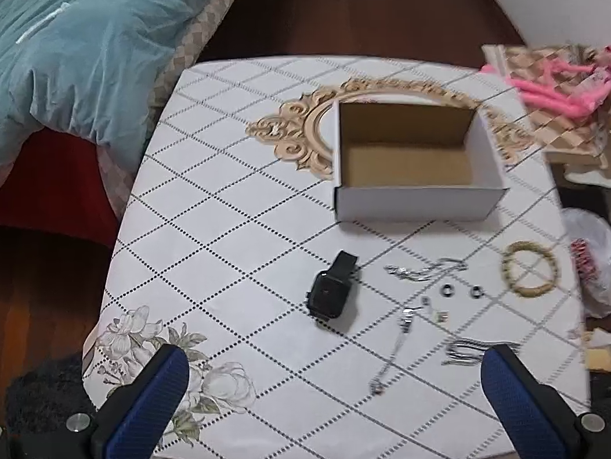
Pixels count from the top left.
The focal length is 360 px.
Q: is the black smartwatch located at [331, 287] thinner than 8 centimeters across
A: yep
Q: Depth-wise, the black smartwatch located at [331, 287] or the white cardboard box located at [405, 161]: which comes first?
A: the black smartwatch
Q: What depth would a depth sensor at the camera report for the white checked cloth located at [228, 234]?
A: around 39.6 centimeters
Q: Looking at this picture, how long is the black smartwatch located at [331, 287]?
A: around 7.1 centimeters
